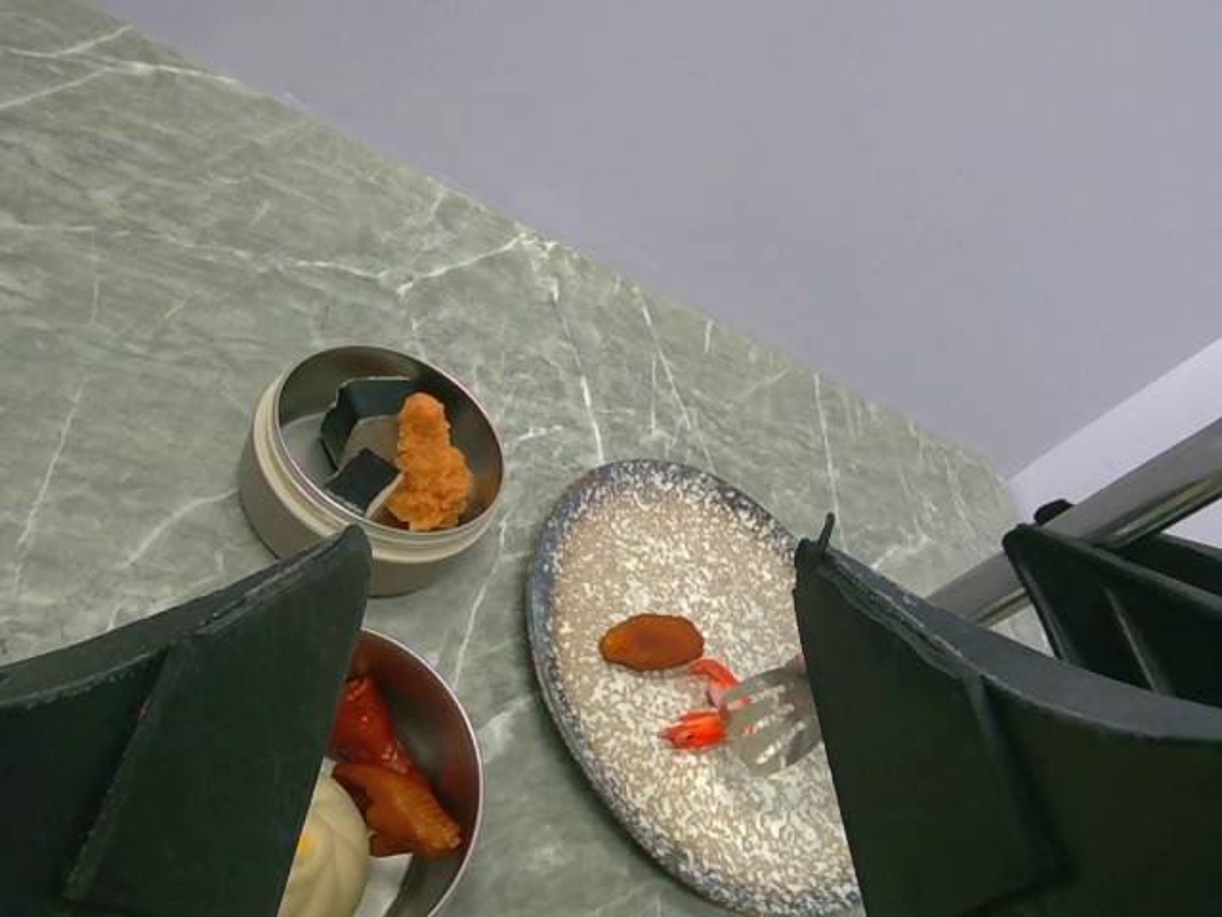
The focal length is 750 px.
Prompt: how far away is the speckled plate from the camera in this shot
In centimetres, please. A rough figure will do.
Response: 47

Prompt: Between the speckled plate seen at x=646, y=535 and the orange food seen at x=646, y=640, what's the distance (centimetres)? A rough figure will do.
Response: 9

Prompt: Grasp planning: width of the orange food seen at x=646, y=640 (centimetres)? A rough figure will do.
Response: 3

